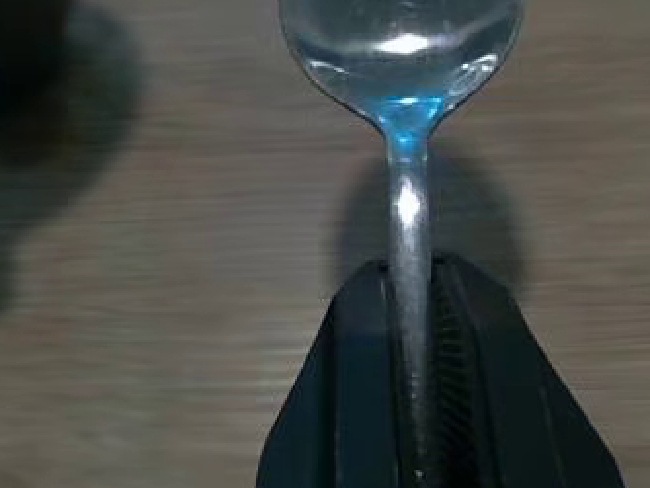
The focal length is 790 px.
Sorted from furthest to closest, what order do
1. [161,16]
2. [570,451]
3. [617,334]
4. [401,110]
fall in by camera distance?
[161,16] → [617,334] → [401,110] → [570,451]

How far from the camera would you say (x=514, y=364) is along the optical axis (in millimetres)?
81

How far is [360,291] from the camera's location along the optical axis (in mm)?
98

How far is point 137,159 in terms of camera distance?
0.197 m

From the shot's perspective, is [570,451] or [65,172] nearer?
[570,451]

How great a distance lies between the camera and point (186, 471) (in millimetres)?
157

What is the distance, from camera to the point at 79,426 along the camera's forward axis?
16.4 centimetres

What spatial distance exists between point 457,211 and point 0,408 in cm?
10.6

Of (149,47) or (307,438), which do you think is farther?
(149,47)

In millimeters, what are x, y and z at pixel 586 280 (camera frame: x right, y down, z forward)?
(55, 7, 168)

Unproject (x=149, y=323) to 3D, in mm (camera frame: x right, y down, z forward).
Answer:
(-38, 17, 174)

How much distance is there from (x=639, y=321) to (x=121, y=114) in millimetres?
134

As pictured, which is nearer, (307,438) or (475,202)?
(307,438)

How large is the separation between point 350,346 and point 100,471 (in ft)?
0.309

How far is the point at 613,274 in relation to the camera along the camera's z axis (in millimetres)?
167

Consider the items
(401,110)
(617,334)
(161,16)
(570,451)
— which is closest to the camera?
(570,451)

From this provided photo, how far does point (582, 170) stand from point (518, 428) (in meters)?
0.118

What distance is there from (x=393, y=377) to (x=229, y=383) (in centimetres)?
9.0

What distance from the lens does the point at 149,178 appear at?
0.634 ft

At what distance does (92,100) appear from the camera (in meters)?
0.209

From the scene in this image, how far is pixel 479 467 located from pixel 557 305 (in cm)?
9.9

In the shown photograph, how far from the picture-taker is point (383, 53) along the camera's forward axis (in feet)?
0.378

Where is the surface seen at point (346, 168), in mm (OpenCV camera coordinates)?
(5, -18, 188)
